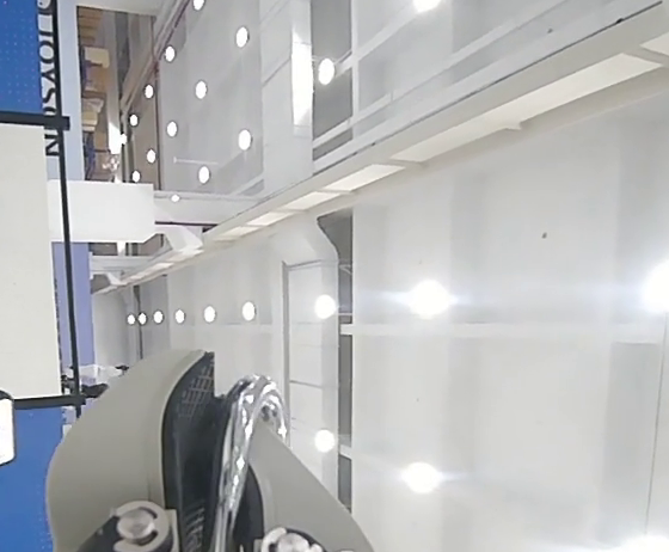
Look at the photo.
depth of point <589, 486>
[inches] 246.9 inches
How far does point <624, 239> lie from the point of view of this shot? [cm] 628.5 centimetres
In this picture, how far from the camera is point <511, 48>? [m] 7.163 metres
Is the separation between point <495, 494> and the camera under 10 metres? Yes
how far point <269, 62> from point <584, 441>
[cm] 747.6 centimetres
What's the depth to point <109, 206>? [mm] 9750 millimetres
